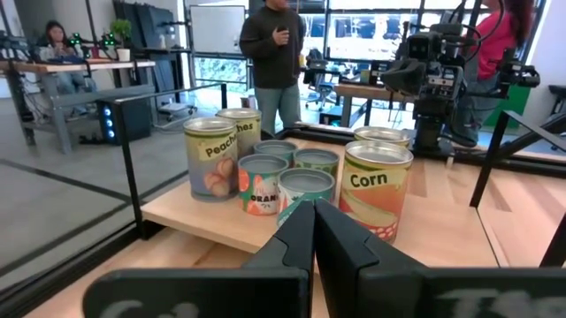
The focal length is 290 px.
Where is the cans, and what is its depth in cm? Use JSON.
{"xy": [376, 191], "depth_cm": 27.5}
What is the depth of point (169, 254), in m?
0.352
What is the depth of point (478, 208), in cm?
39.0
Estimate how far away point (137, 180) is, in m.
2.284
